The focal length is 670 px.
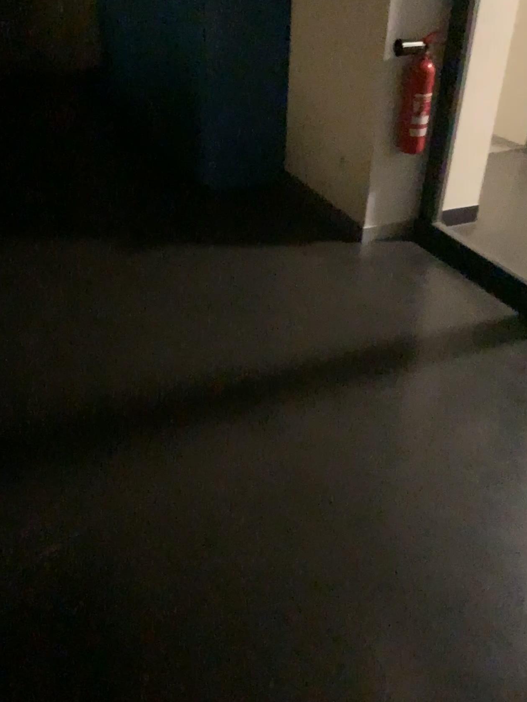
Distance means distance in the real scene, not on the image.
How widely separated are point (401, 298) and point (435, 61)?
108cm

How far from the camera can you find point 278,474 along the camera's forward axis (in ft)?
6.55

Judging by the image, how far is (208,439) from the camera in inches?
83.5

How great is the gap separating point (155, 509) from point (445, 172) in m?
2.23

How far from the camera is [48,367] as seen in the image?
7.95 feet

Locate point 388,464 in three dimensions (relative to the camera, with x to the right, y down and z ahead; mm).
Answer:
(379, 346, 2040)

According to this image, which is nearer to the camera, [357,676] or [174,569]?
[357,676]

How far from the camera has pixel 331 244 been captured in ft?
11.0

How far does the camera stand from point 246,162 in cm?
392

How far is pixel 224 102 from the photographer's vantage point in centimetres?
371

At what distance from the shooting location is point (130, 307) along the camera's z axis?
2795 mm

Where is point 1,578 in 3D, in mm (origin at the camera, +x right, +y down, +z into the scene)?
(-645, 558, 1666)

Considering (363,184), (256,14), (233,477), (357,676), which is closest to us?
(357,676)

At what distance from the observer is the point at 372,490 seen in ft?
6.40

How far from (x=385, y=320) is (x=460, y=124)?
1120 mm

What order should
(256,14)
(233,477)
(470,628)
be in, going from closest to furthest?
(470,628) < (233,477) < (256,14)

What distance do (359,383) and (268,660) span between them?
1103mm

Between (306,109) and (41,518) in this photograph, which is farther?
(306,109)

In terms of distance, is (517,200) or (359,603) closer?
(359,603)

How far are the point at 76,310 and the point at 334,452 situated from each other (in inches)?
50.8

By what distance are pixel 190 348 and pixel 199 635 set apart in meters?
1.20

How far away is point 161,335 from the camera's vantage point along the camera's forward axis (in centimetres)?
262

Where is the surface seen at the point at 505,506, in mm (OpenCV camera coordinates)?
(685, 440, 1901)
